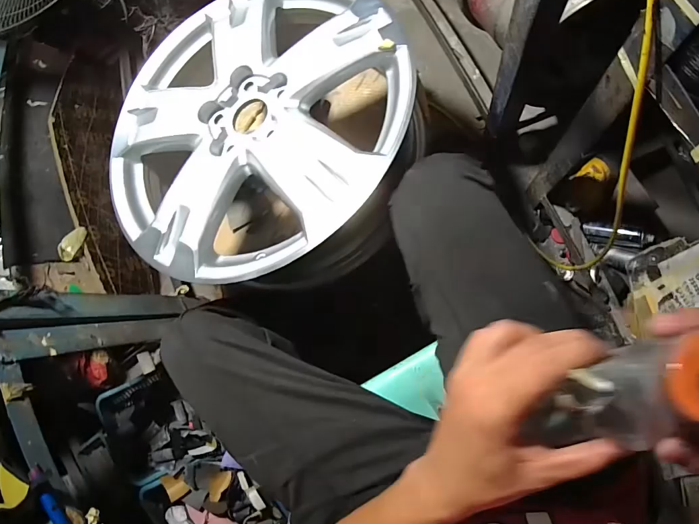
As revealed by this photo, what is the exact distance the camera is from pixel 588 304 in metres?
0.853

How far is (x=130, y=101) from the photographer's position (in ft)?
2.009

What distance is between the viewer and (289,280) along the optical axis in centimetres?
66.8

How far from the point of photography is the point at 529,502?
12.20 inches

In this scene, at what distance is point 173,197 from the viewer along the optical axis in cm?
54.6

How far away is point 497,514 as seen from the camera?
0.310 m

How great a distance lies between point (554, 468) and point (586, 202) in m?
0.749

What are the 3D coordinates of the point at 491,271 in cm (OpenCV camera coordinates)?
(14.2, 0.9, 39.8)

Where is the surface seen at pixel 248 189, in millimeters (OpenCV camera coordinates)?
(-189, -133, 742)

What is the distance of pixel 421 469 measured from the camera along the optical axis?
25.8 centimetres

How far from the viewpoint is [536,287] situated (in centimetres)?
38.8

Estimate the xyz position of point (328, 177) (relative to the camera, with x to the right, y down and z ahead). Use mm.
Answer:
(-28, -100, 486)

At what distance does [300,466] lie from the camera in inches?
15.95

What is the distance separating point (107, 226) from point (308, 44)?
2.243ft
